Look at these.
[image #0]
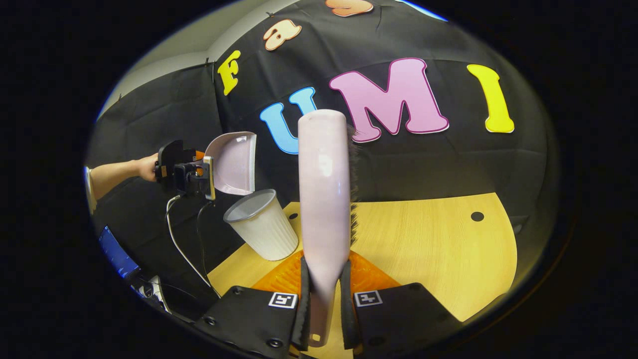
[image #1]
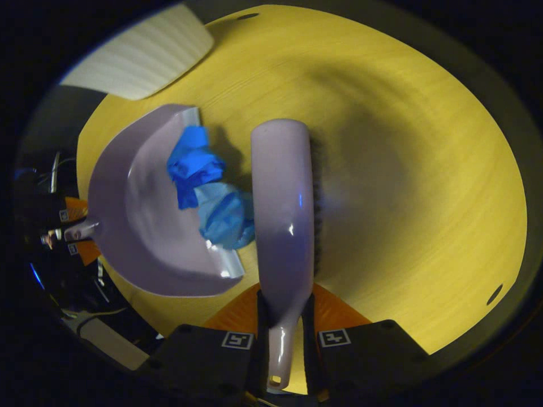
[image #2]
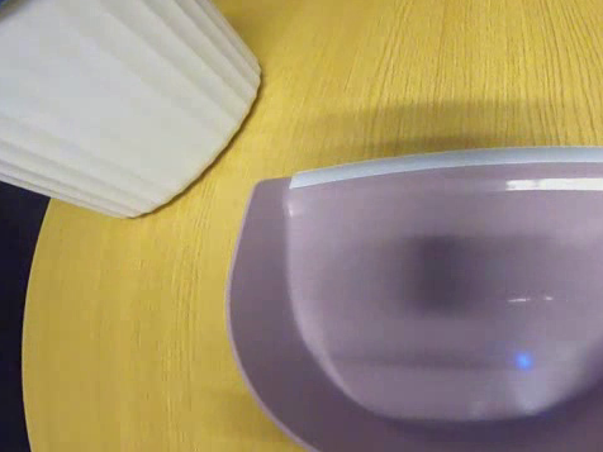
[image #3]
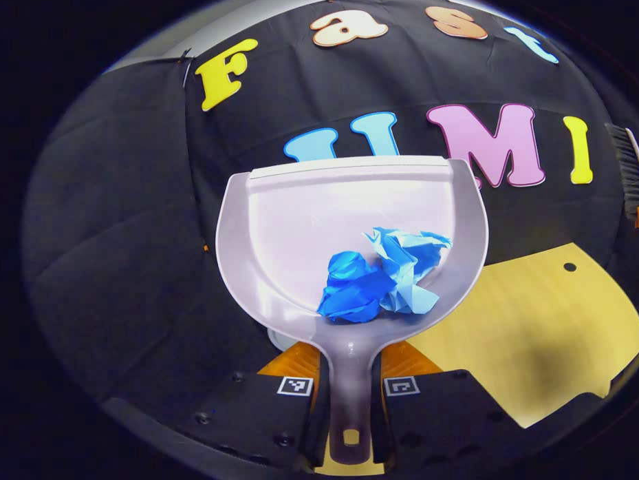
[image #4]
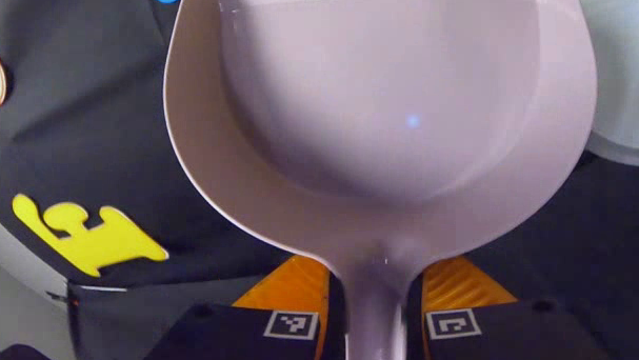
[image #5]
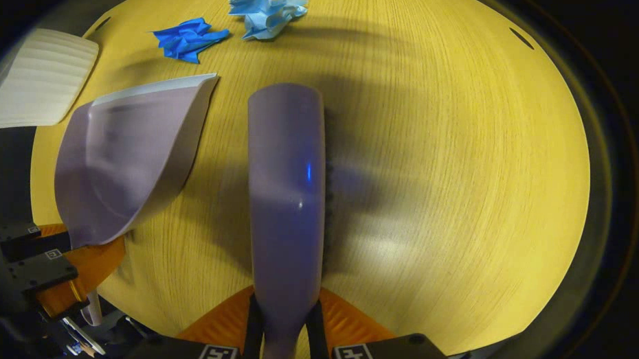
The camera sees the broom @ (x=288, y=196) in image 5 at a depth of 90 mm.
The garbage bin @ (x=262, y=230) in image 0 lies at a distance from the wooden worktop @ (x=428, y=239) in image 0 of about 498 mm.
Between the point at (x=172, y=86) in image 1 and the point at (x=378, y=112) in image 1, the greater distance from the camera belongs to the point at (x=172, y=86) in image 1.
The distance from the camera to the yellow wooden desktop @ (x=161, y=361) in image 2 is 228 mm.
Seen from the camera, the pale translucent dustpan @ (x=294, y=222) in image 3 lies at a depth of 165 mm.
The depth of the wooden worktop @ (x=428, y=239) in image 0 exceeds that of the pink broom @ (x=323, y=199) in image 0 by 255 mm.
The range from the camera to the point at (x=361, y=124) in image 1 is 122 mm.
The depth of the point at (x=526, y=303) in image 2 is 131 mm.
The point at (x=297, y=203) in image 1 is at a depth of 99 mm.
